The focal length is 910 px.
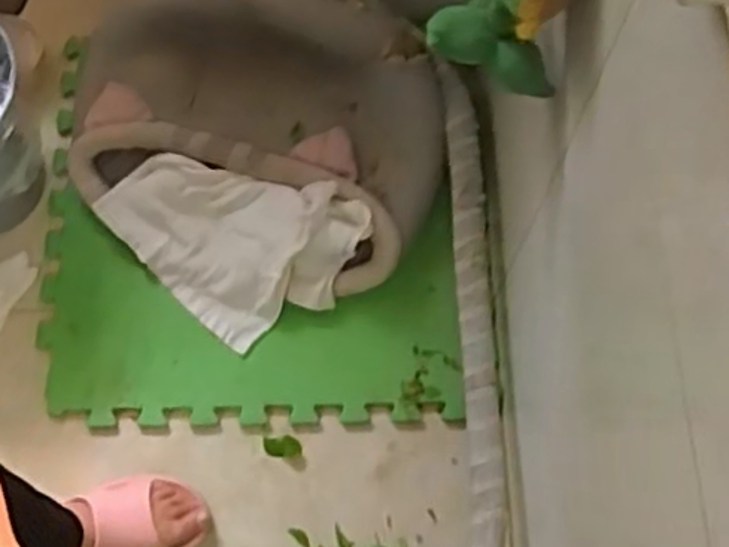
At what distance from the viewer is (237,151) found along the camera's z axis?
1.22 m

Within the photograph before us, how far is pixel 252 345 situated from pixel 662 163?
563 mm

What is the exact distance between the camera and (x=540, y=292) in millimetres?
1186

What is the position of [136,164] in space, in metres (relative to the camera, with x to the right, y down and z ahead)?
(-0.307, -0.147, 1.210)

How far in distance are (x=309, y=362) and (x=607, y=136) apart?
471 mm

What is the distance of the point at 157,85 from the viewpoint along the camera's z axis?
4.196 ft

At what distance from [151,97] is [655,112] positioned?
67.5cm

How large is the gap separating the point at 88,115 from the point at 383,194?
41.9 centimetres

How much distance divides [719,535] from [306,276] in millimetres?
580

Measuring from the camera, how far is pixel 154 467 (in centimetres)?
112.5

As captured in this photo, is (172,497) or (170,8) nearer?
(172,497)

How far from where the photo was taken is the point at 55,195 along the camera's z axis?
48.71 inches

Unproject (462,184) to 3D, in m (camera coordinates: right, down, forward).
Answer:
(0.123, -0.113, 1.161)

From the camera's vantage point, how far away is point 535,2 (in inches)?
28.26

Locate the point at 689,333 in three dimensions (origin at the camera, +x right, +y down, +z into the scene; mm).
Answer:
(400, 74, 1150)

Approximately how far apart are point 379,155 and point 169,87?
31.6 centimetres

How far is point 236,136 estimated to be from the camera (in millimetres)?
1269

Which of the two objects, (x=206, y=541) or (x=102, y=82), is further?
(x=102, y=82)

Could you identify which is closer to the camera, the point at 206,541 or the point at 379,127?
the point at 206,541

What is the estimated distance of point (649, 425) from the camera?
1.15 meters

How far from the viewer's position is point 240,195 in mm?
1204
